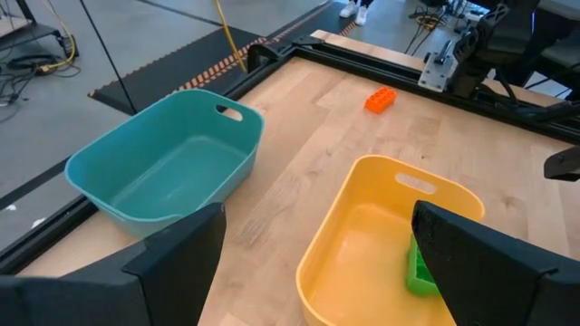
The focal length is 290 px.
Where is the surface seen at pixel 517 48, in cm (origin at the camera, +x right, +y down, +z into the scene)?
(37.0, -19.3, 47.5)

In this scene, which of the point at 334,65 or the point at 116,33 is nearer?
the point at 334,65

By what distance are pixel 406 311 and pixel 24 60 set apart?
110.55 inches

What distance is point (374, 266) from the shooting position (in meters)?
0.33

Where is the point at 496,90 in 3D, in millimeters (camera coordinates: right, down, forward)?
(444, -165, 632)

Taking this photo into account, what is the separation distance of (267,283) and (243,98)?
351mm

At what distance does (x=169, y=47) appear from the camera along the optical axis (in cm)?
245.2

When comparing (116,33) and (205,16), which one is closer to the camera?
(116,33)

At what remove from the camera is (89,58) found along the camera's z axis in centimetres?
221.8

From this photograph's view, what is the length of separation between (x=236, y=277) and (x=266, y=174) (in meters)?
0.15

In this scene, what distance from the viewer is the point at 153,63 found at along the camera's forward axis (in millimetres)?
2240

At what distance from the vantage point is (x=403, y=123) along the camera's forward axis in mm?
531

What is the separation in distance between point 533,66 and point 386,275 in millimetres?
720

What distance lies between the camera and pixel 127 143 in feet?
1.18

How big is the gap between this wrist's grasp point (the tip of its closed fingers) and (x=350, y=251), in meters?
0.25

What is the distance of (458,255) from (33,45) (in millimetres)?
3064

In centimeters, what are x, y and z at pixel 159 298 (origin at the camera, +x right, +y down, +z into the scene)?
(-3.0, 2.9, 6.5)

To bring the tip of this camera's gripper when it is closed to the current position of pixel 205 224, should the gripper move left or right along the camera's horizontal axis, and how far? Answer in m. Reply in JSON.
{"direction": "left", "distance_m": 0.036}

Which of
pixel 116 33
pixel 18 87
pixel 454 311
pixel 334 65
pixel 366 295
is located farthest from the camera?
pixel 116 33

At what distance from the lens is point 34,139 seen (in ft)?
5.17

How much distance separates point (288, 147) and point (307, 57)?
1.002ft

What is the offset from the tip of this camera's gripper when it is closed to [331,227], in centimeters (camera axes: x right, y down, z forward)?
(3.0, 4.5, 19.5)

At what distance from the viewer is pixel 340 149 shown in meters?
0.47

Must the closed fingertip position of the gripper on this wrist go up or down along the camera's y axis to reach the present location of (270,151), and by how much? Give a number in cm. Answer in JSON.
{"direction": "up", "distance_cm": 4.1}

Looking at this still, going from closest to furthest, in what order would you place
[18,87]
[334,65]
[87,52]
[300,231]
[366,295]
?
[366,295], [300,231], [334,65], [18,87], [87,52]

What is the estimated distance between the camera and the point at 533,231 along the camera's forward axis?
0.38 meters

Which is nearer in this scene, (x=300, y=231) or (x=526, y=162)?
(x=300, y=231)
